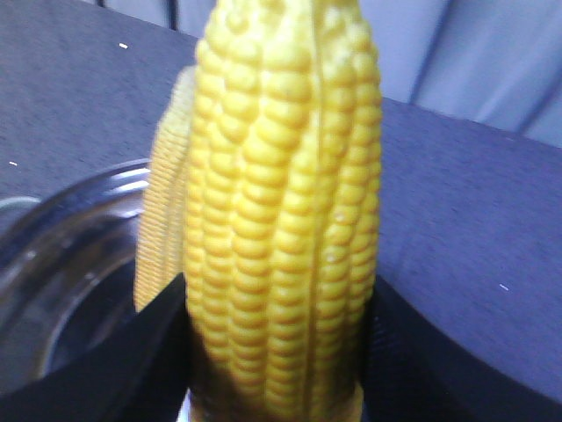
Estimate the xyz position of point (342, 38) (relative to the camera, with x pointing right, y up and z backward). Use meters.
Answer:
(0.011, 0.030, -0.081)

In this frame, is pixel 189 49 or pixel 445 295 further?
pixel 189 49

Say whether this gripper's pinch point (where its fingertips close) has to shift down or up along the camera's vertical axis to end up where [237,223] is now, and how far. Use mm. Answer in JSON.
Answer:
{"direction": "up", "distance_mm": 25}

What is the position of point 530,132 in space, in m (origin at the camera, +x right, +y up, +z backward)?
(0.291, 0.075, -0.514)

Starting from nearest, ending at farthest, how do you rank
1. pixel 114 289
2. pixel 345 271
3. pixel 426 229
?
pixel 345 271 → pixel 114 289 → pixel 426 229

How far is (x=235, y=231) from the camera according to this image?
0.280 feet

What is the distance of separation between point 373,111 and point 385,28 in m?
0.428

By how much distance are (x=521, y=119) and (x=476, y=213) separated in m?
0.143

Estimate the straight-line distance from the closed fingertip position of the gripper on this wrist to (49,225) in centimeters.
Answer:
22.4

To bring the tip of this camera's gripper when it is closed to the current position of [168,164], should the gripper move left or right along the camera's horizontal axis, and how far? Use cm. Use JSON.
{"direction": "left", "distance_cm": 3.7}

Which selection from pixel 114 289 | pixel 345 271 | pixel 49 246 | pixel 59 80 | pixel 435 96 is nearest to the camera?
pixel 345 271

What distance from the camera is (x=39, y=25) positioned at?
630 mm

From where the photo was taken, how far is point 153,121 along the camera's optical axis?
0.520 m

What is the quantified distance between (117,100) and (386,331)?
1.717ft

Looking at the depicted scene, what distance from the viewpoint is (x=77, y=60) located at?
58.8 centimetres

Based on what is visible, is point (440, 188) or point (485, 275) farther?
point (440, 188)

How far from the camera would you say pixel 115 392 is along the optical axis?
0.207 feet

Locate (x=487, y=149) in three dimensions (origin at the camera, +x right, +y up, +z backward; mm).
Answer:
(235, 54, -500)

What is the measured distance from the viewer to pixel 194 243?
0.092 meters

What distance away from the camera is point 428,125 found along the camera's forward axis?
0.520 m

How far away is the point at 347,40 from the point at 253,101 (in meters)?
0.021

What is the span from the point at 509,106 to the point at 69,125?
0.509 meters

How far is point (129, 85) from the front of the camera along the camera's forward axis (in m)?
0.559

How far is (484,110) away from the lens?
0.513 meters

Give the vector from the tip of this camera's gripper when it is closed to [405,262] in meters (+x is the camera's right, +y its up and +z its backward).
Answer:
(0.117, -0.033, -0.296)

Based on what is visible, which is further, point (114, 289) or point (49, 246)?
point (114, 289)

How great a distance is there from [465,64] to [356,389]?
0.449 meters
